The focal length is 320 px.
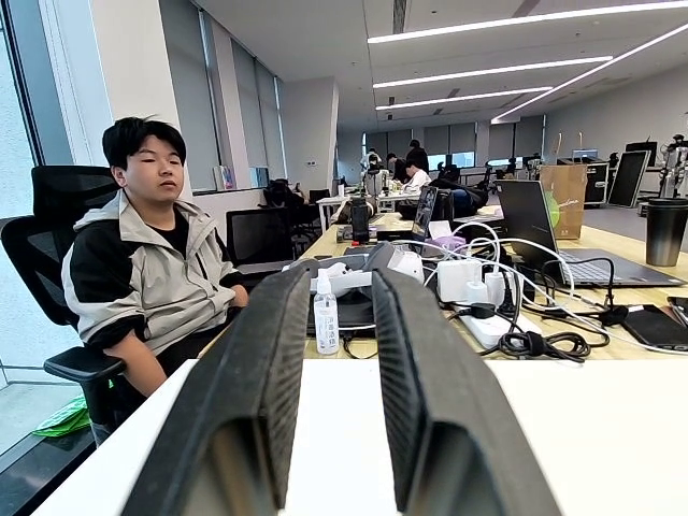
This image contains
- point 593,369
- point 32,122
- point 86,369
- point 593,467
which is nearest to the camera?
point 593,467

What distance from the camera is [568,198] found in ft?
3.841

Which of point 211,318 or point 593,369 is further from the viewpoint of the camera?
point 211,318

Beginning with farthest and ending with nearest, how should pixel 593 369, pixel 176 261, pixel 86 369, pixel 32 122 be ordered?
pixel 32 122 > pixel 176 261 > pixel 86 369 > pixel 593 369

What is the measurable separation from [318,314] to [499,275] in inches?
13.06

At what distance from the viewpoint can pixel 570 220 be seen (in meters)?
1.185

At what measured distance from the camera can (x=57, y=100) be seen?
1212mm

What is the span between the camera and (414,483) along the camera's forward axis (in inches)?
2.37

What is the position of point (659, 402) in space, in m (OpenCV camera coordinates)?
(0.358, 0.154, 0.364)

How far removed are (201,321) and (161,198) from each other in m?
0.382

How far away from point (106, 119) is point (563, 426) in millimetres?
1603

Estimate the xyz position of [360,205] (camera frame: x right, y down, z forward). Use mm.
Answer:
(80, -260, 1393)

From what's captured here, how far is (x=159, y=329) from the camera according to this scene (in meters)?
0.915

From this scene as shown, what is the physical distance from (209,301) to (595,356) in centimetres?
95.7

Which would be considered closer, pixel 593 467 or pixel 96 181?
pixel 593 467

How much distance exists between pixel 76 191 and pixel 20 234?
7.40 inches

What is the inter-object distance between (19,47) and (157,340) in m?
1.254

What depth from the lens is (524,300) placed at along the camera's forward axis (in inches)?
26.69

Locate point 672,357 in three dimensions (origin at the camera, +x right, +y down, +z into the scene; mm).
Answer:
(464, 128, 453)

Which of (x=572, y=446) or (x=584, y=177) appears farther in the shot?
(x=584, y=177)

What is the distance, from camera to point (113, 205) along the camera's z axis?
35.65 inches

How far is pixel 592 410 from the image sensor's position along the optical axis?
364 mm

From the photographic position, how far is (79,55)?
116.3 centimetres
